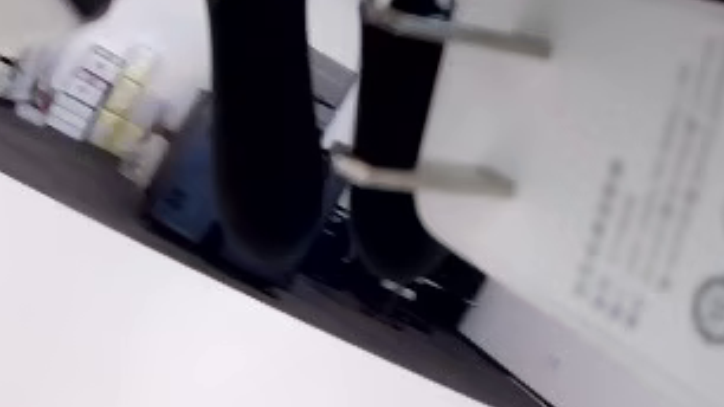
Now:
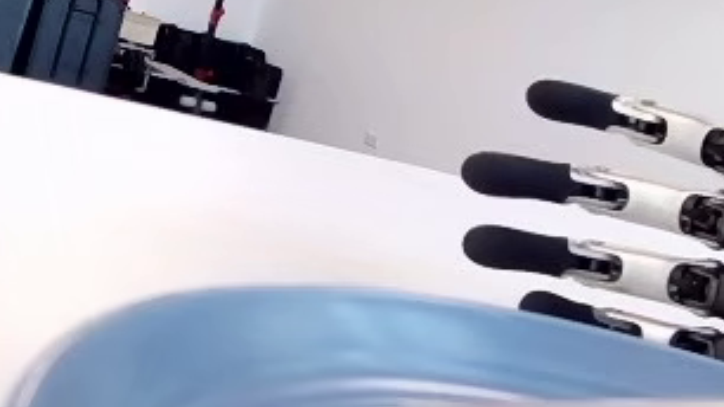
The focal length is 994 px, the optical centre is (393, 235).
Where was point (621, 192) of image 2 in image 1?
out of view
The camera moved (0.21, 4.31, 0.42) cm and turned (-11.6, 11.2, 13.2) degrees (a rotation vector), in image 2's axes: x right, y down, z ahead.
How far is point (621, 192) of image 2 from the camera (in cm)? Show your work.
In image 1: out of view, so can't triangulate
Depth ≈ 27.1 cm
